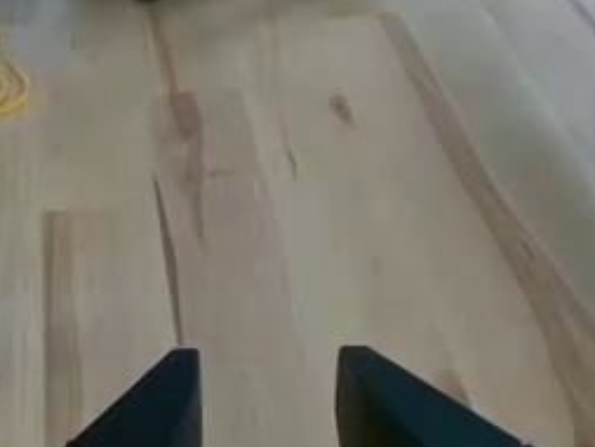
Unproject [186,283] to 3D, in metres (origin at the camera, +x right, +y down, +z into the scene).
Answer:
(-0.039, 0.021, 0.265)

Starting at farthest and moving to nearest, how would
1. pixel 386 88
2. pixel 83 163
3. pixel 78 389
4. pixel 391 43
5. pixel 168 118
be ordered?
pixel 391 43 → pixel 386 88 → pixel 168 118 → pixel 83 163 → pixel 78 389

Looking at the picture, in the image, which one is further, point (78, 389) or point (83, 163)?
point (83, 163)

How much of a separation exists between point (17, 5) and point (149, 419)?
346mm

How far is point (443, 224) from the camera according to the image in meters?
0.294

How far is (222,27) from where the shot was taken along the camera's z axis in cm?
37.3

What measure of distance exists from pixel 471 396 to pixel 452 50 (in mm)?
186

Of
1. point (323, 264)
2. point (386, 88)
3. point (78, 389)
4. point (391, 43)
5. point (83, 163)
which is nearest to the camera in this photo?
point (78, 389)

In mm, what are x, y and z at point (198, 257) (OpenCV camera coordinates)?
(-36, 12, 273)

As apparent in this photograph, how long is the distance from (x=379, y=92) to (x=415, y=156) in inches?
1.64

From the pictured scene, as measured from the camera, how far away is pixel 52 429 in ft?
0.729

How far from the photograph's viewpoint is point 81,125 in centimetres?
31.6

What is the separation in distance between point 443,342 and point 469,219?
5.9 cm

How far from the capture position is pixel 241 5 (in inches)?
15.16

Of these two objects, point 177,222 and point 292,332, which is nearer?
point 292,332

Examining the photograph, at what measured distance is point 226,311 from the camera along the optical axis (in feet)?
0.846

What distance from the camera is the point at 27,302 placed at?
25.3cm

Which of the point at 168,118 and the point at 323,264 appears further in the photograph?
the point at 168,118

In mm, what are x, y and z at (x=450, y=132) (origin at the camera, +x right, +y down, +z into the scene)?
(62, -37, 331)

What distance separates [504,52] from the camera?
1.222 feet

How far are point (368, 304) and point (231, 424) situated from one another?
6.6 cm

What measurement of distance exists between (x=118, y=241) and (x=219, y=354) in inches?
2.40

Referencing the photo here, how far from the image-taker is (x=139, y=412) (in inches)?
3.15
